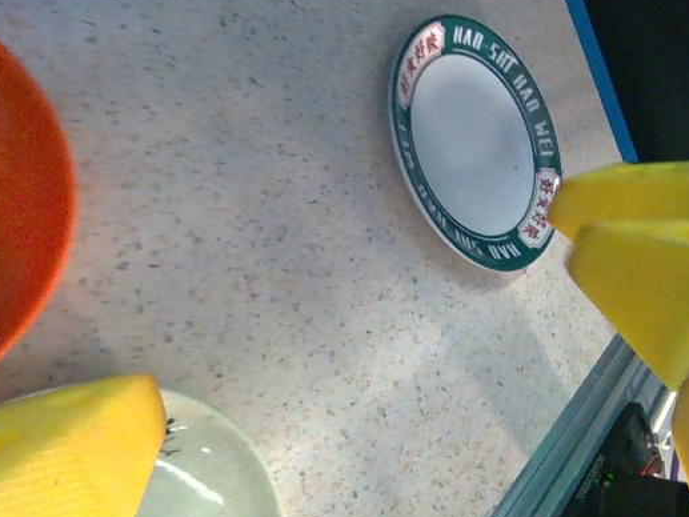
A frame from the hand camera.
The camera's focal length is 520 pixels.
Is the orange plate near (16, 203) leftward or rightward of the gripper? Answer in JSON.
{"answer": "left"}
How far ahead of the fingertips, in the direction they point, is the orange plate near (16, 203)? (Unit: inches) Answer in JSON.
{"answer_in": 3.6}
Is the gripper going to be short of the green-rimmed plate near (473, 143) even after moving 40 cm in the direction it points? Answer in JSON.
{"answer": false}
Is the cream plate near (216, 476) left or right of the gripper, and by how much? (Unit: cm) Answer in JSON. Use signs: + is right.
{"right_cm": -8.2}
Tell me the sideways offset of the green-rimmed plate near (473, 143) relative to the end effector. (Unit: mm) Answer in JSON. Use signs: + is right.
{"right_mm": 40}
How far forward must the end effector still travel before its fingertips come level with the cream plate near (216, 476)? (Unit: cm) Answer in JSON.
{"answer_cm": 7.1}
